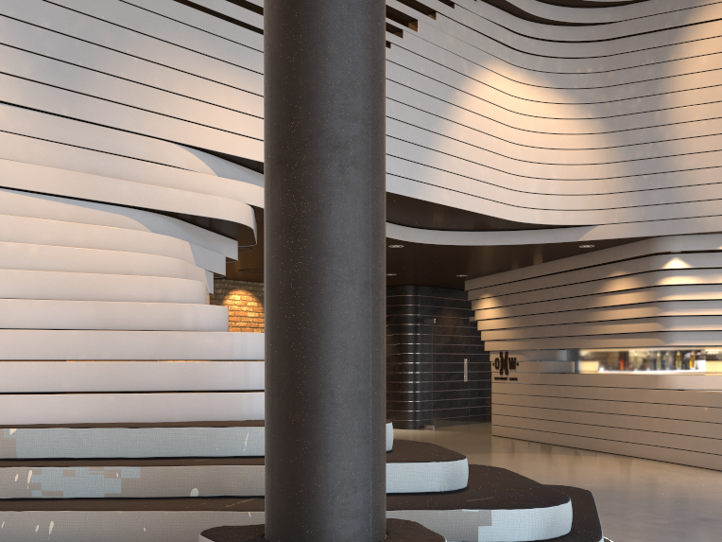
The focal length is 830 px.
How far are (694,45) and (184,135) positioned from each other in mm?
6213

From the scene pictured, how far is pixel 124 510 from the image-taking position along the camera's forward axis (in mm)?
3871

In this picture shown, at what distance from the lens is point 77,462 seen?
14.0 ft

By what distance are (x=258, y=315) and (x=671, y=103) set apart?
6.83 meters

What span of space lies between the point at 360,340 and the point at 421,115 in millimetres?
6448

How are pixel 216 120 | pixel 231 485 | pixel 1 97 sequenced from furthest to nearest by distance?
pixel 216 120 → pixel 1 97 → pixel 231 485

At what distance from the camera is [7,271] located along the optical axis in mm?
4932

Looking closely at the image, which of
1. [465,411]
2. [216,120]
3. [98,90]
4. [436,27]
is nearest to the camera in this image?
[98,90]

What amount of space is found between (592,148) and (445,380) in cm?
626

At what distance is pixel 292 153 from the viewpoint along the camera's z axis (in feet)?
8.12

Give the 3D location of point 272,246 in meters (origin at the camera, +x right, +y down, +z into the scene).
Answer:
(-0.26, -0.07, 2.50)

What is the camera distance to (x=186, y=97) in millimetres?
6465

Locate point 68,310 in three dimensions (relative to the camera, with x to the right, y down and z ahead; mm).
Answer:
(-1719, 236, 4930)

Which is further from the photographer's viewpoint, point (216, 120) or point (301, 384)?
point (216, 120)

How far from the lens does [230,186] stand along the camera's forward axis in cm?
671

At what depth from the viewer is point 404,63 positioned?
8.46 m

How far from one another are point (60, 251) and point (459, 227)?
19.2ft

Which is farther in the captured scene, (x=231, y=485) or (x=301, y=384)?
(x=231, y=485)

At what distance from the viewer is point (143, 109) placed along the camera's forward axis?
20.3 feet

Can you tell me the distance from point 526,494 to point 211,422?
1.78 m

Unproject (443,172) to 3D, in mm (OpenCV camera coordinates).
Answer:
(859, -1006, 8815)

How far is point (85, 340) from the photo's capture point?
4.81m

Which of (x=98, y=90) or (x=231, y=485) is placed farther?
(x=98, y=90)
